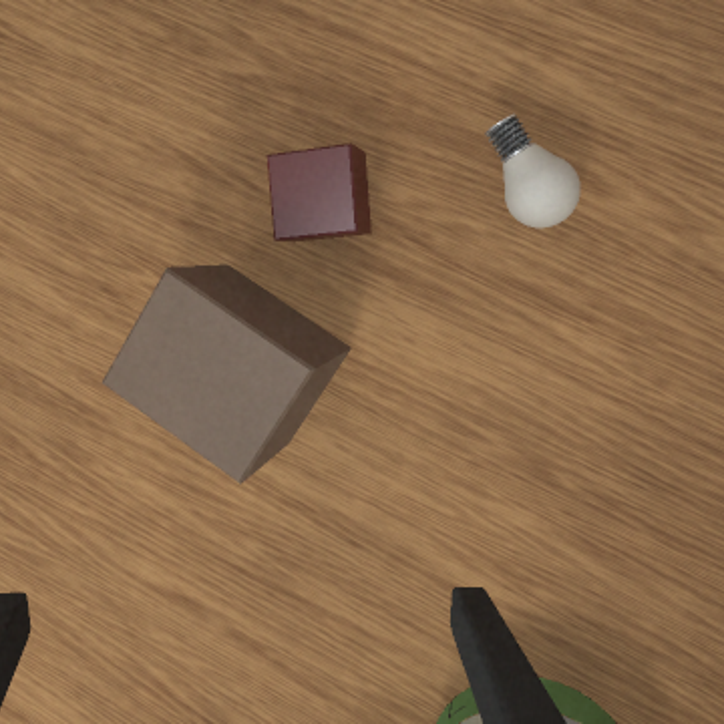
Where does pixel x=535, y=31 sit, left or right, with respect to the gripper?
right
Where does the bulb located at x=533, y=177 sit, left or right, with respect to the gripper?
right
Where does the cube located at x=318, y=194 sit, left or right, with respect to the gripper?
right
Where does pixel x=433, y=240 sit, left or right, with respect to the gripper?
right
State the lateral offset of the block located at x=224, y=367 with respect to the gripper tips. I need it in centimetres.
1.0 centimeters left
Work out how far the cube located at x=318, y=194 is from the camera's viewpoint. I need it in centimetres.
32.3 centimeters
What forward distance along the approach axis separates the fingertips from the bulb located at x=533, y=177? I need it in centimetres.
22.0 centimeters
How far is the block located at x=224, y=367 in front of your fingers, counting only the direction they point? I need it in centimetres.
19.3 centimeters
